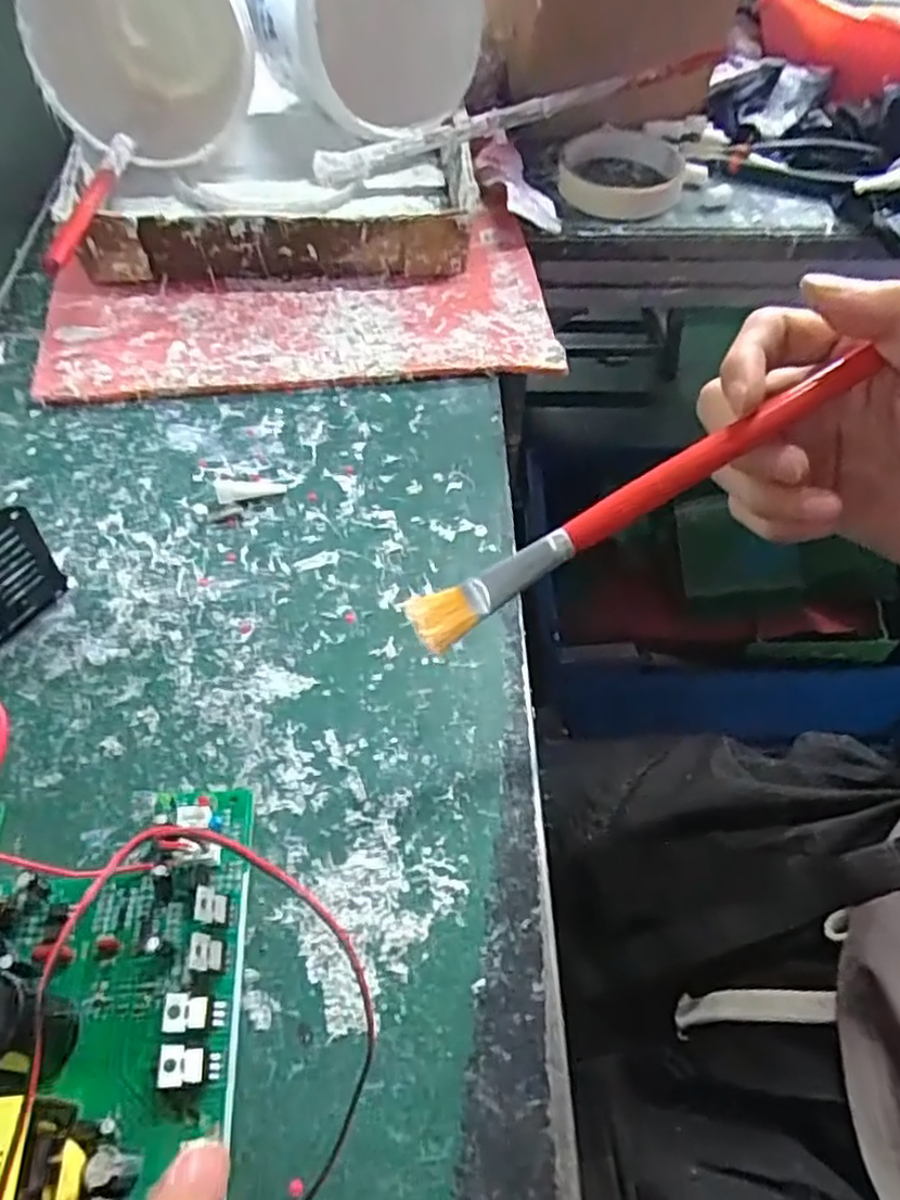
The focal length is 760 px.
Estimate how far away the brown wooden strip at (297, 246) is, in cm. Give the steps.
Opposite edges: (80, 248), (468, 248)
True span ≈ 22.1 cm
Apparent span = 468 - 80 = 388 px
Depth = focal length · true span / apparent span = 760 · 22.1 / 388 = 43.3 cm
